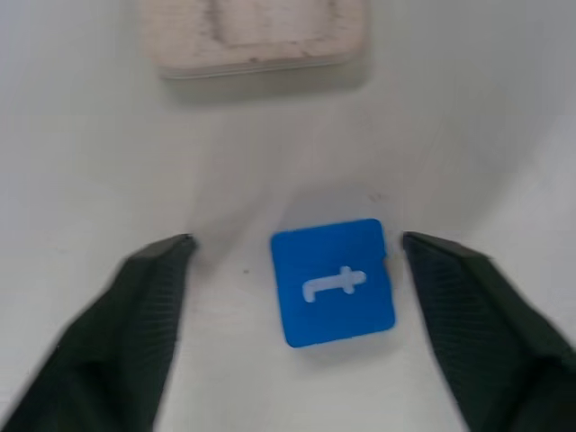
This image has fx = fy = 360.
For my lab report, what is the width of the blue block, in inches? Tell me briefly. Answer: It measures about 1.2 inches.
